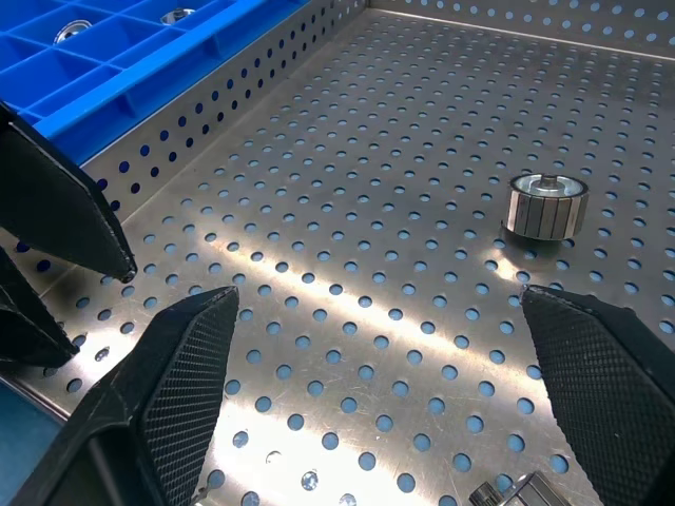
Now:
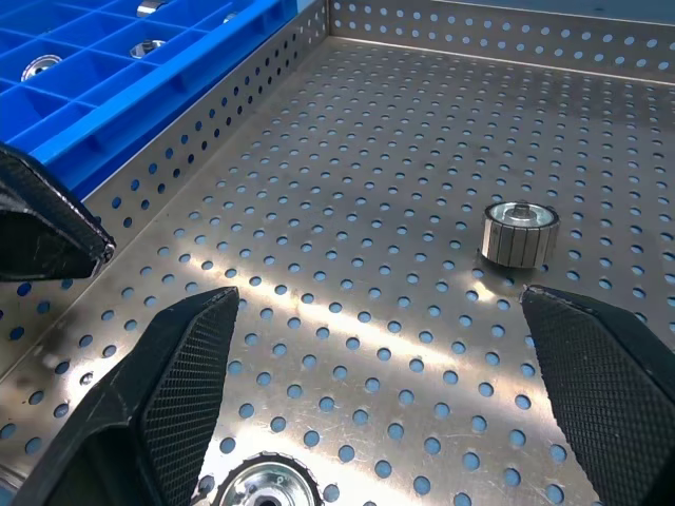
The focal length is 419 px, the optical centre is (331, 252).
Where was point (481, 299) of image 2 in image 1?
[501, 271]
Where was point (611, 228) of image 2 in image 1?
[646, 209]
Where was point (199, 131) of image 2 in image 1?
[231, 89]
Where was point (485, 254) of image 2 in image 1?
[510, 227]
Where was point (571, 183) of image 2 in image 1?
[607, 163]
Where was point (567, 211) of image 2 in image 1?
[601, 190]
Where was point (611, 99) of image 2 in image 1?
[660, 81]
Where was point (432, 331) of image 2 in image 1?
[447, 296]
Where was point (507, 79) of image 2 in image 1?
[550, 57]
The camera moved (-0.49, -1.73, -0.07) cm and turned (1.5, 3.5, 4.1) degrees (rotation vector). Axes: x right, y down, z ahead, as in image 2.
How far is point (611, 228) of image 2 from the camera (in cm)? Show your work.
Match in image 1: (646, 209)
Lens distortion: small
With the camera's turn undone = (646, 209) rotated by (-1.5, -3.5, -4.1) degrees = (604, 201)
Disparity in y = 201 - 228 = -27 px
Pixels from centre = 201 - 252 = -51 px
Depth = (focal length * move down - pixels from centre * move ahead) / disparity = (419 * (-1.73) - (-51) * (-0.07)) / (-27) = (-724.87 - 3.57) / (-27) = -728.44 / (-27) = 27.0 cm
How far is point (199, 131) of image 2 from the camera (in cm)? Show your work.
Match in image 1: (231, 89)
Lens distortion: small
With the camera's turn undone = (231, 89) rotated by (-1.5, -3.5, -4.1) degrees = (193, 107)
Disparity in y = 107 - 131 = -24 px
Pixels from centre = 107 - 252 = -145 px
Depth = (focal length * move down - pixels from centre * move ahead) / disparity = (419 * (-1.73) - (-145) * (-0.07)) / (-24) = (-724.87 - 10.15) / (-24) = -735.02 / (-24) = 30.6 cm
